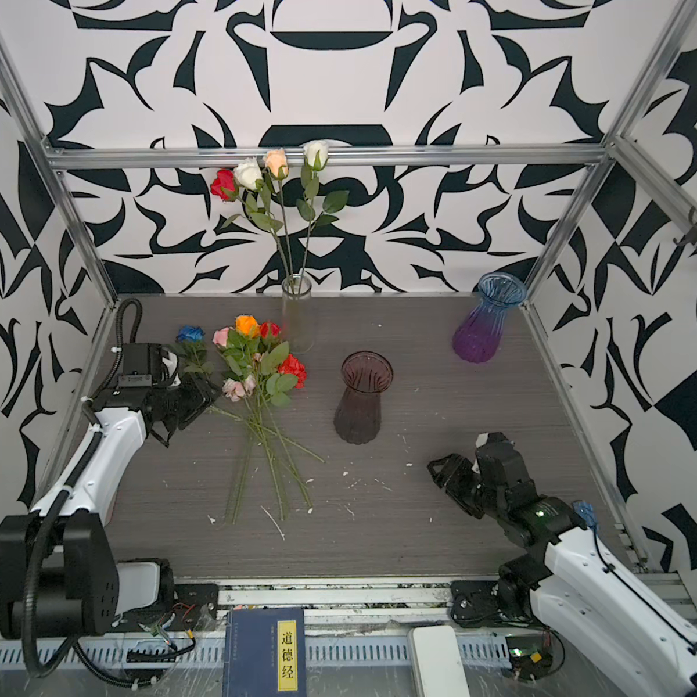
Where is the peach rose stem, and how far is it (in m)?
(276, 161), 0.888 m
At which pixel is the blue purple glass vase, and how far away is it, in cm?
(498, 291), 101.1 cm
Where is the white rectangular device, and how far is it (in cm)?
(437, 658), 66.4 cm
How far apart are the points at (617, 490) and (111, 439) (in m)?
1.013
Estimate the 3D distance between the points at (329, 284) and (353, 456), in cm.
52.1
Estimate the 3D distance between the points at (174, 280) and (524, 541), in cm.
103.2
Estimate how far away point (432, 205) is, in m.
1.089
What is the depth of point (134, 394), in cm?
62.0
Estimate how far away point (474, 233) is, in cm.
114.3
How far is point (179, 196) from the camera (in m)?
1.040
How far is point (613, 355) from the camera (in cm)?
95.3
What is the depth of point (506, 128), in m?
0.932
